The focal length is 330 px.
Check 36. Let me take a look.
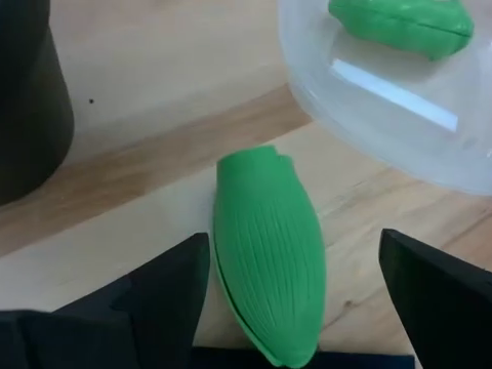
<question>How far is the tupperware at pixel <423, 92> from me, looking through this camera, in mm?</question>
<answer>208mm.</answer>
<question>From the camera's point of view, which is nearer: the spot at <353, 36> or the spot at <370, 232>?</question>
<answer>The spot at <370, 232>.</answer>
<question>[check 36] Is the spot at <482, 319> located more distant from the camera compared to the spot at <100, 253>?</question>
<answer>No.</answer>
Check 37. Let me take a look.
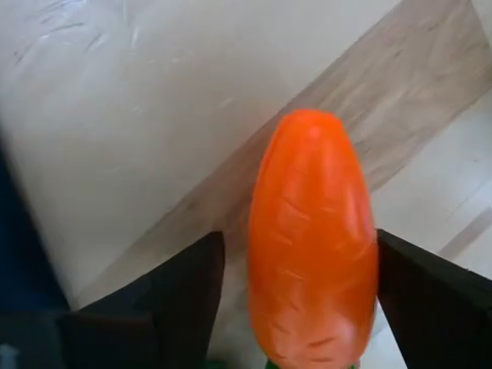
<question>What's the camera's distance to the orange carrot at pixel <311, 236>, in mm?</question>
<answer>79mm.</answer>
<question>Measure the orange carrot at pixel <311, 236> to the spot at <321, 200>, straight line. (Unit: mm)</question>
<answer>9mm.</answer>
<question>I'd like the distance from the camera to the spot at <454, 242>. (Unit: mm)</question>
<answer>134mm.</answer>
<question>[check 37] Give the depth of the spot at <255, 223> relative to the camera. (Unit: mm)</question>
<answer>85mm.</answer>
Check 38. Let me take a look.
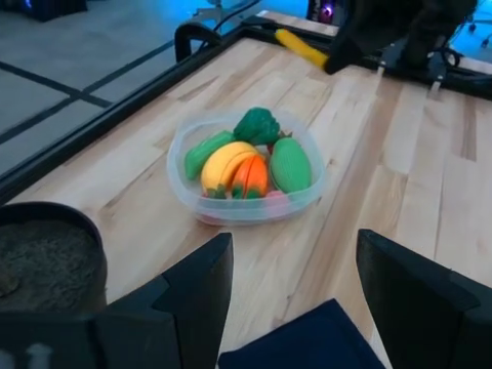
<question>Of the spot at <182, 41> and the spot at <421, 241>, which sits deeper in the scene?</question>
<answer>The spot at <182, 41>.</answer>
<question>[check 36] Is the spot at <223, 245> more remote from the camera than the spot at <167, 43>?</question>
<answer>No.</answer>
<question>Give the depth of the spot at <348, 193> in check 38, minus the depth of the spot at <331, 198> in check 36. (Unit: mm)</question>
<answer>229mm.</answer>
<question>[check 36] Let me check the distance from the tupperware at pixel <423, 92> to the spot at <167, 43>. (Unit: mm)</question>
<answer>162mm.</answer>
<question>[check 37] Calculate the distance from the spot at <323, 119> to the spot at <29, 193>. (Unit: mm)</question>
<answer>81mm.</answer>
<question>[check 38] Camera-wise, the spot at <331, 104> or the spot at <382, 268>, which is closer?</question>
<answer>The spot at <382, 268>.</answer>
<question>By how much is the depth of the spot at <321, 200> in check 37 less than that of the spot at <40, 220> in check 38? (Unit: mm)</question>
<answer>182mm.</answer>
